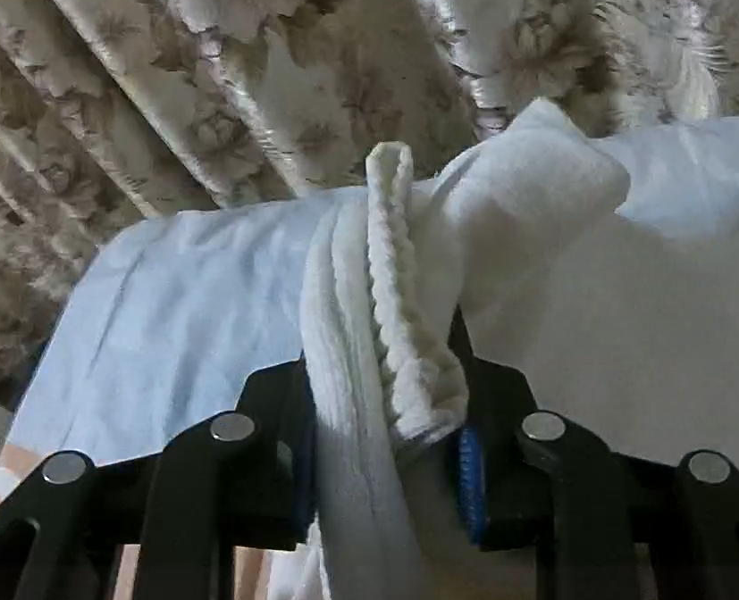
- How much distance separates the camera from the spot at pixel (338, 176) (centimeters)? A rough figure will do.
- 60 cm, roughly.
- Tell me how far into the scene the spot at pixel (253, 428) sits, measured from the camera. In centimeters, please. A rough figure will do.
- The camera is 8 cm from the spot at pixel (253, 428).
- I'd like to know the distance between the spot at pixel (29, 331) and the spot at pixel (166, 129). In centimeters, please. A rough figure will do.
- Roughly 119 cm in a straight line.
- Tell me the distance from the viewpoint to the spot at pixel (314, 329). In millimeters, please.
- Roughly 102 mm.
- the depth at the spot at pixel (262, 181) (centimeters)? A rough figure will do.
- 72 cm, roughly.
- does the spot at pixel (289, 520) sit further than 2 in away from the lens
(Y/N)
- Y.
